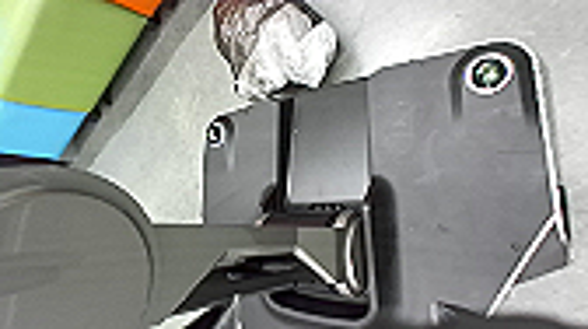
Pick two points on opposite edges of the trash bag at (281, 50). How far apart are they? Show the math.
Real size ≈ 29.5 cm
Edge pixels: (222, 50), (334, 50)
Size in pixels = 334 - 222 = 112 px
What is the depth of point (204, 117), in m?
1.191
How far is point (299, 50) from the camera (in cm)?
77.3
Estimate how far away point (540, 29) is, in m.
0.622
